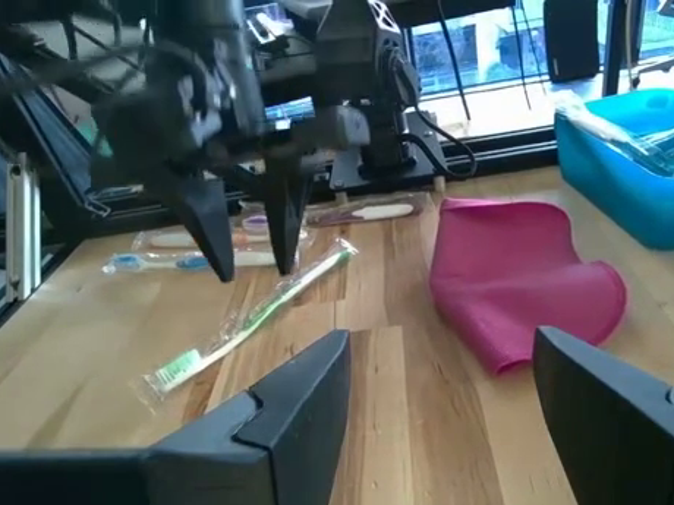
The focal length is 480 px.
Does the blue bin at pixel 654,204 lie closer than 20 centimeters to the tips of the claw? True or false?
false
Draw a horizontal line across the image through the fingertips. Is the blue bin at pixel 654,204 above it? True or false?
true
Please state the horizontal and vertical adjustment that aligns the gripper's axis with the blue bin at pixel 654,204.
17.4 centimeters right, 2.7 centimeters down
